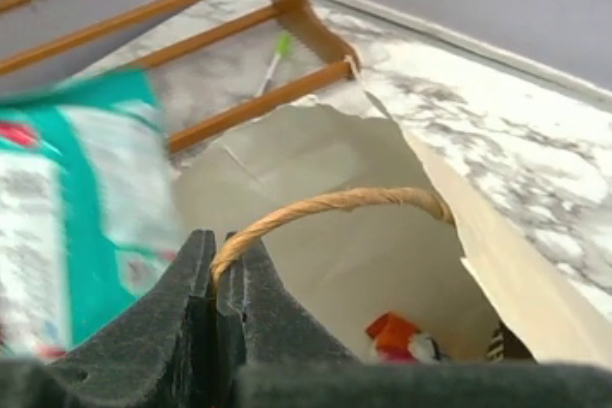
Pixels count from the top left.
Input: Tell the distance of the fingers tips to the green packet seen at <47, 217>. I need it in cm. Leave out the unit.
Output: 8.4
